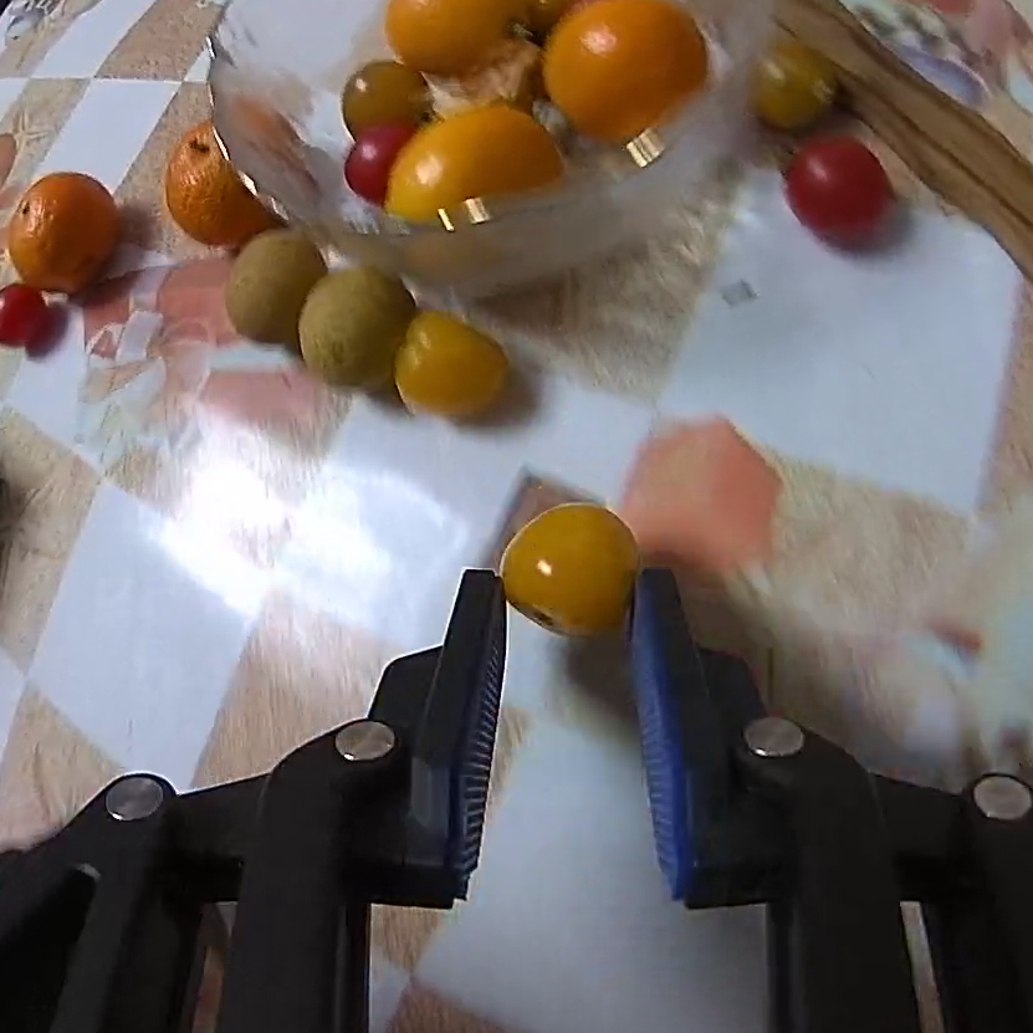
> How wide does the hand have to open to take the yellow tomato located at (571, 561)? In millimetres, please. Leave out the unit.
21
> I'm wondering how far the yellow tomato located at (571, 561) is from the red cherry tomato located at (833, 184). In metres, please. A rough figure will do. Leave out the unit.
0.09
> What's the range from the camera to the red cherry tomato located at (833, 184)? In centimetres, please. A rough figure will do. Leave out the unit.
14
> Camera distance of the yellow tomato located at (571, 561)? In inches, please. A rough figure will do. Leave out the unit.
5
